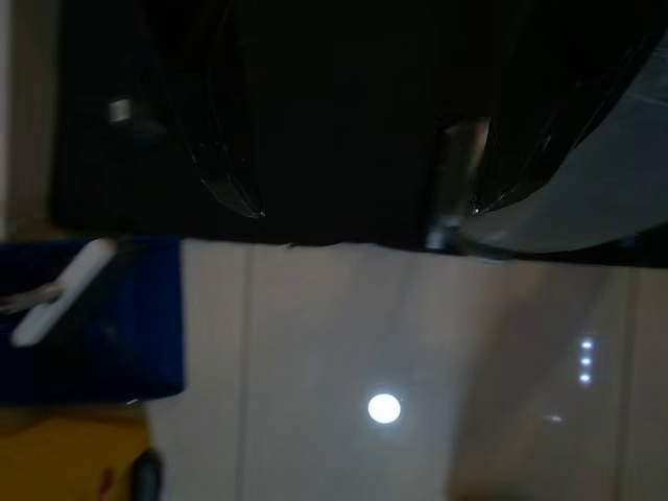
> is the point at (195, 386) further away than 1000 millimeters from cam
No.
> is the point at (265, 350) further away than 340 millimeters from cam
Yes.
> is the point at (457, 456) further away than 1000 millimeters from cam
No.
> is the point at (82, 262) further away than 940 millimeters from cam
No.
